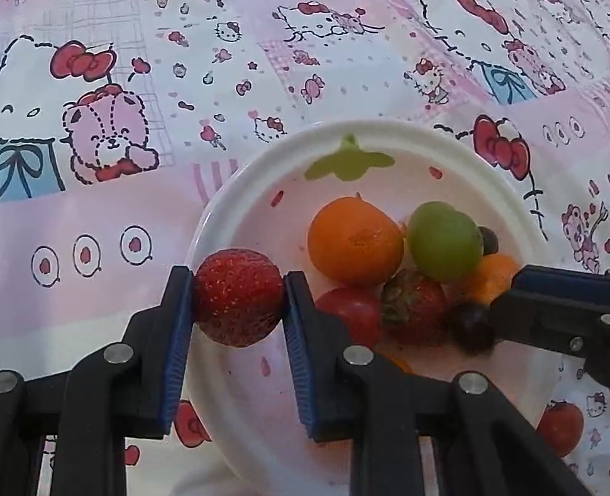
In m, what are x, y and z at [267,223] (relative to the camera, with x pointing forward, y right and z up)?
(0.181, -0.018, 0.012)

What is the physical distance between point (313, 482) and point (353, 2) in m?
0.30

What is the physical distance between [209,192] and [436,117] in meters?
0.14

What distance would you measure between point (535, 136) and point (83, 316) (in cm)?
29.1

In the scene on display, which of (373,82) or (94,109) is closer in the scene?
(94,109)

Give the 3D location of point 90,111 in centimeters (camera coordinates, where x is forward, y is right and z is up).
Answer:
(16.5, -10.7, 6.7)

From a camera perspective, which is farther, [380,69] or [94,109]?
[380,69]

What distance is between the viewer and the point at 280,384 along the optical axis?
16.6cm

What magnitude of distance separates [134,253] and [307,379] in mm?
109

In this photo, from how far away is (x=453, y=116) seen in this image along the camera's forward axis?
0.717ft

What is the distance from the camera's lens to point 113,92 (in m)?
0.17

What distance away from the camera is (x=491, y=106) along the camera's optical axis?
221 millimetres

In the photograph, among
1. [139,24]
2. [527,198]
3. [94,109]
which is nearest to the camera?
[94,109]

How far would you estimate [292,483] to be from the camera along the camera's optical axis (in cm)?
13.5

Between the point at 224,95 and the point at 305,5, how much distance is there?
114 mm

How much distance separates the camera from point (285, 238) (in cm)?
18.6

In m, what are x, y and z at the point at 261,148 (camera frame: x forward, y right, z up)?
(0.187, -0.021, 0.050)

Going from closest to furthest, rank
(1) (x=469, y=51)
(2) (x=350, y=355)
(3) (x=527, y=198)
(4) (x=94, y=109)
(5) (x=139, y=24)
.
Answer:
(2) (x=350, y=355) < (4) (x=94, y=109) < (5) (x=139, y=24) < (3) (x=527, y=198) < (1) (x=469, y=51)

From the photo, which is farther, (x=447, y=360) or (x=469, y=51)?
(x=469, y=51)

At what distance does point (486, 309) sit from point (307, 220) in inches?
3.86

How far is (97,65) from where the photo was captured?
0.597 ft

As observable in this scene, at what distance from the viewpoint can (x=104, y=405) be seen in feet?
0.20

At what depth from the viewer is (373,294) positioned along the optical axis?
167mm
